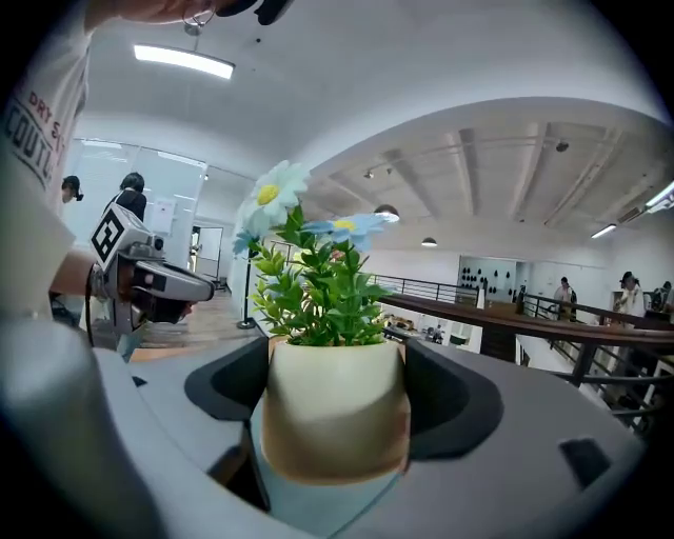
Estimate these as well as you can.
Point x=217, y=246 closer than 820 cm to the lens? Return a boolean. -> True
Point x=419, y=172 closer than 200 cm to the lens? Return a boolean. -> False
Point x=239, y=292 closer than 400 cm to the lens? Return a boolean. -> True
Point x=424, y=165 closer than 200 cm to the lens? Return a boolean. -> False
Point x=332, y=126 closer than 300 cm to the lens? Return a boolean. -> True
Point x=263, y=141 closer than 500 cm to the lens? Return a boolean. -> True
